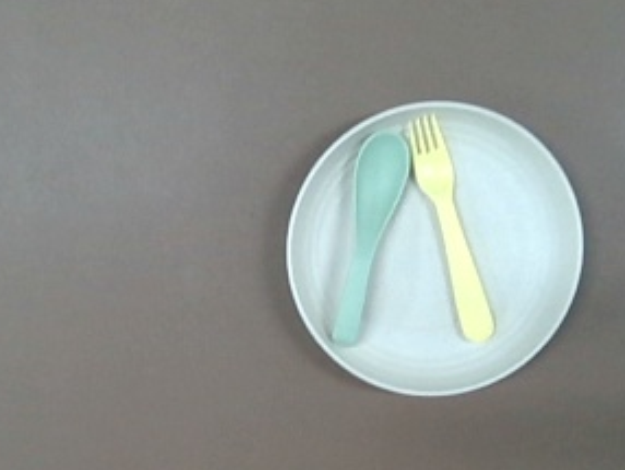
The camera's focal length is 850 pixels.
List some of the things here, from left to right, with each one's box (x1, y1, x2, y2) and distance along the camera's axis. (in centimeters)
- white plate: [286, 103, 583, 396]; 58.6 cm
- teal spoon: [332, 131, 411, 345]; 57.3 cm
- yellow fork: [409, 114, 496, 343]; 57.9 cm

